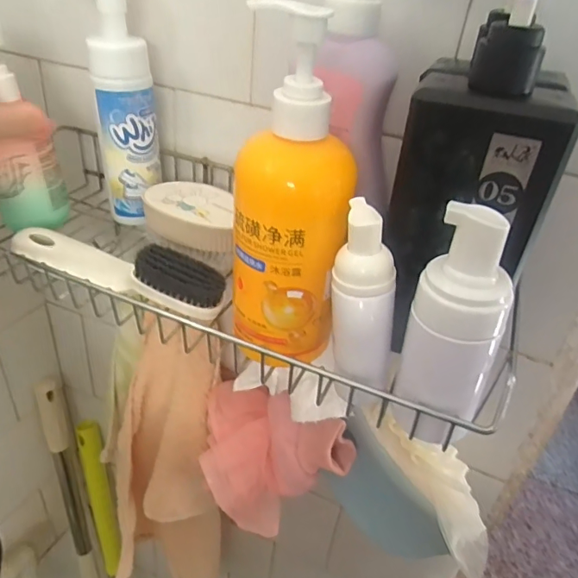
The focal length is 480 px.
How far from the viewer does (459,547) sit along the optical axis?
384 millimetres

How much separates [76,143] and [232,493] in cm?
37.4

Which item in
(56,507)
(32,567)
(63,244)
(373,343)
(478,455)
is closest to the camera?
(373,343)

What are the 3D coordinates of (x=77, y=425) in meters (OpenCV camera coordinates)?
(-0.334, 0.216, 0.763)

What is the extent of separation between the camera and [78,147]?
1.586ft

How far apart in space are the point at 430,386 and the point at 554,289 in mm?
175

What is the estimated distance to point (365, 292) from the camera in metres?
0.255

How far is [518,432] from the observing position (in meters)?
0.449

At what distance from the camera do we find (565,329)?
14.90 inches

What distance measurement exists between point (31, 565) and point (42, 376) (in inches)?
12.40

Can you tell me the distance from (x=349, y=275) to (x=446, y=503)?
25.7cm

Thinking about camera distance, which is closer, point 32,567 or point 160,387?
point 160,387

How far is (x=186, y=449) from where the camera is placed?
0.520 m

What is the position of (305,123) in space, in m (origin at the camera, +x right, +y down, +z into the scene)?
(0.009, -0.084, 0.246)

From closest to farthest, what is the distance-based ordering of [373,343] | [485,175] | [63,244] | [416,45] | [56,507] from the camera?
[485,175]
[373,343]
[416,45]
[63,244]
[56,507]

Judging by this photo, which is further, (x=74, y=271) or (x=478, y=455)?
(x=478, y=455)

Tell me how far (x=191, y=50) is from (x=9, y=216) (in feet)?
0.660

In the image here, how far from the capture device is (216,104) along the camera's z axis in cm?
41.1

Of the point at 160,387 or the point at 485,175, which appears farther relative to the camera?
the point at 160,387

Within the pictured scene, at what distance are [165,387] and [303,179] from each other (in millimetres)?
327

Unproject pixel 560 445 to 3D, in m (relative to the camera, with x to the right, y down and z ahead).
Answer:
(1.348, 0.778, 2.405)

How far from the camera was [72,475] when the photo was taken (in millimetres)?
766

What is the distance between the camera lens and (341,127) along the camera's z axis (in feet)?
1.004
